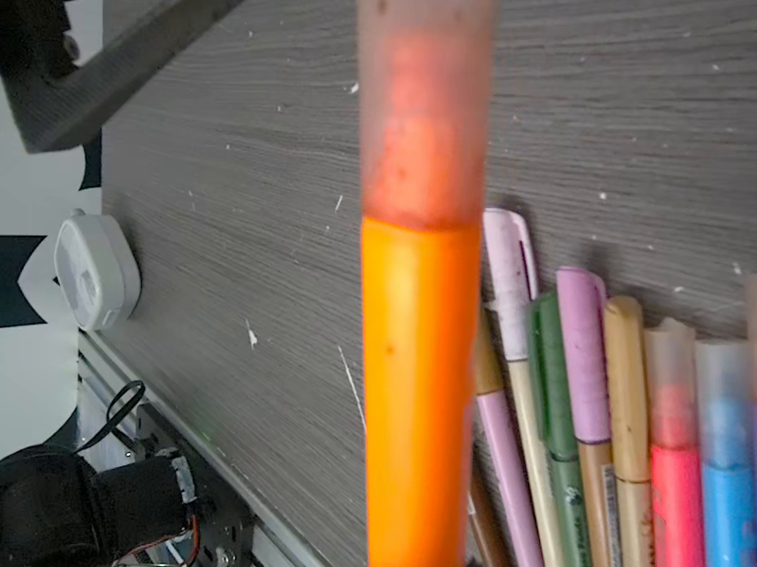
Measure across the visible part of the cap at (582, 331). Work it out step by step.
Actual span ≈ 5.7 cm
Opposite edges: (580, 269), (587, 441)
Apparent span = sqrt((587 - 580)^2 + (441 - 269)^2) = 172 px
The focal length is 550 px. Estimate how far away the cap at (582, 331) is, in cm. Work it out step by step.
Distance = focal length * actual span / apparent span = 550 * 5.7 / 172 = 18.2 cm
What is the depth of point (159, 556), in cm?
43.1
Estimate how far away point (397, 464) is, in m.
0.070
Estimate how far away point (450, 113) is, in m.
0.060
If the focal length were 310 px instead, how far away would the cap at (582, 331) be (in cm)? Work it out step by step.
Distance = focal length * actual span / apparent span = 310 * 5.7 / 172 = 10.3 cm
